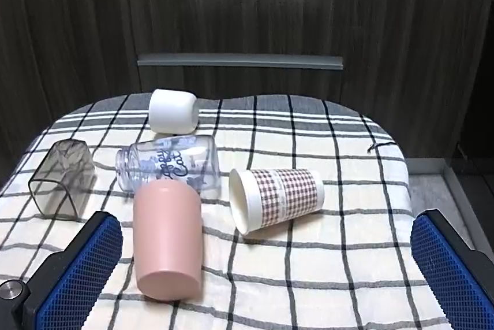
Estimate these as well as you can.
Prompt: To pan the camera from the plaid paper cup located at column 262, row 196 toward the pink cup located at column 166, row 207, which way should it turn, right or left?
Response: Left

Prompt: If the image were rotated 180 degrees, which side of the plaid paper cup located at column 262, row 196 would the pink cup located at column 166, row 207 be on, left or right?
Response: Right

